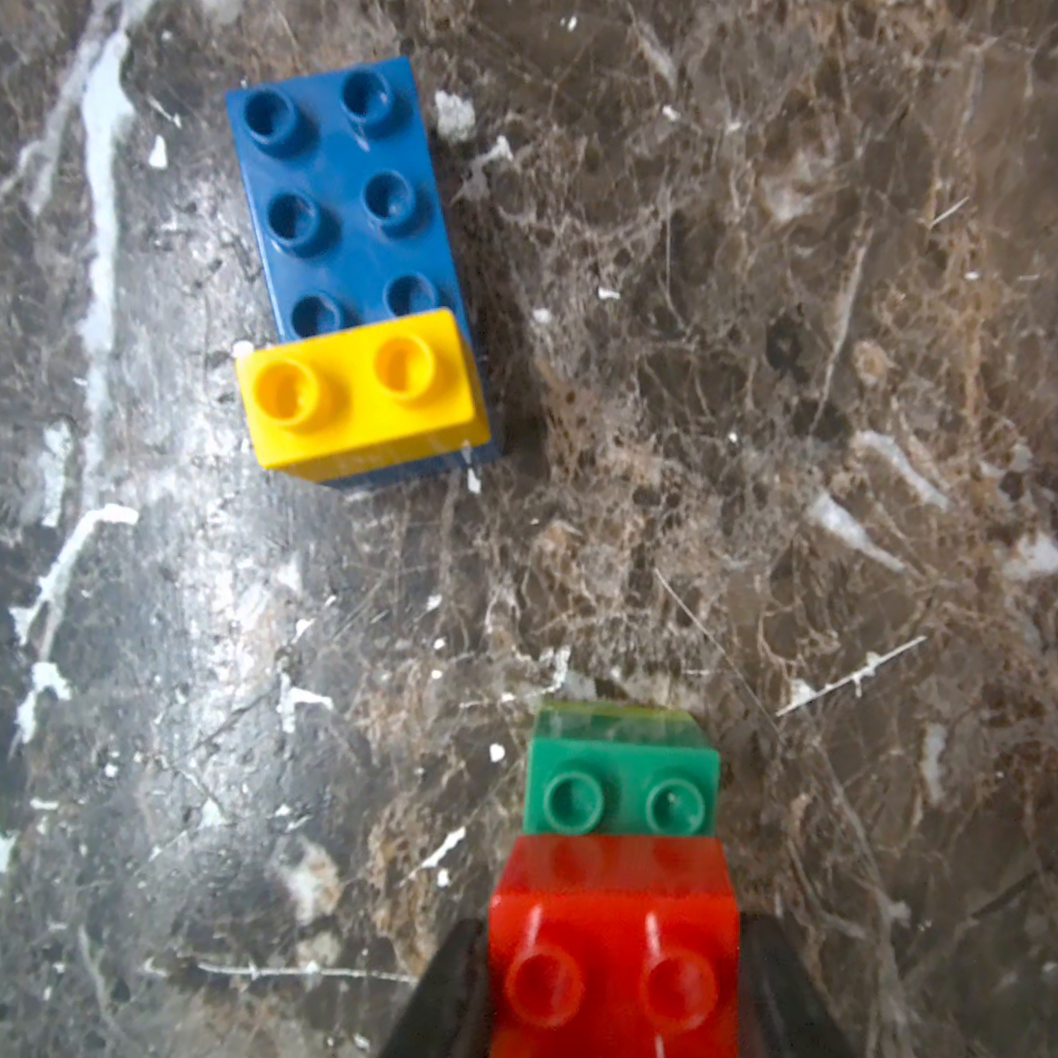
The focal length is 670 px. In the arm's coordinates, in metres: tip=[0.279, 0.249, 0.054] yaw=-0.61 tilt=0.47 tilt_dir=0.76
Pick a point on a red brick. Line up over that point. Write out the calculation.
Red brick: at (613, 1024)
Where the gripper would land: (619, 954)
Offset right in the image ≈ -0.002 m
Offset up in the image ≈ -0.001 m
Image right, in the arm's axes = (cos(yaw), sin(yaw)) = (cos(-0.61), sin(-0.61)) = (0.820, -0.573)
Image up, in the arm's axes = (-sin(yaw), cos(yaw)) = (0.573, 0.820)
Move = offset right × image right + offset up × image up = -0.002 × (0.820, -0.573) + (-0.001) × (0.573, 0.820) = (-0.002, 0.000) m
Target = tip + move = (0.279, 0.249) + (-0.002, 0.000) = (0.277, 0.249) m
Length of the move = √((-0.002)² + 0.000²) = 0.002 m
Lined up already (within 0.02 m)? 0.002 < 0.02, so yes
